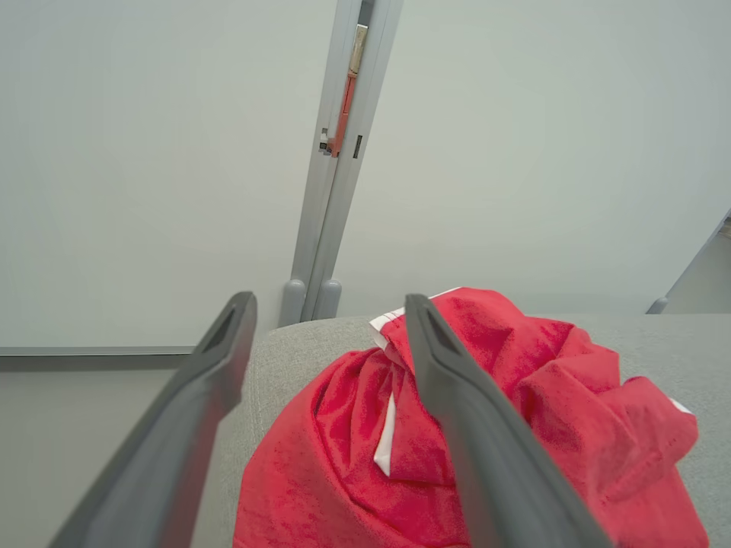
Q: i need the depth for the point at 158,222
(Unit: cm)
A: Depth: 49.8 cm.
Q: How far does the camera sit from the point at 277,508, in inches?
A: That's 8.1 in.
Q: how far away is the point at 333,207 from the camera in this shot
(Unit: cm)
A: The point at 333,207 sits about 58.7 cm away.
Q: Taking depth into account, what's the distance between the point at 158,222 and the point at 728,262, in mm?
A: 2984 mm
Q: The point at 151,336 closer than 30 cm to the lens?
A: Nope.
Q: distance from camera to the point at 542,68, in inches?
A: Looks like 22.1 in.
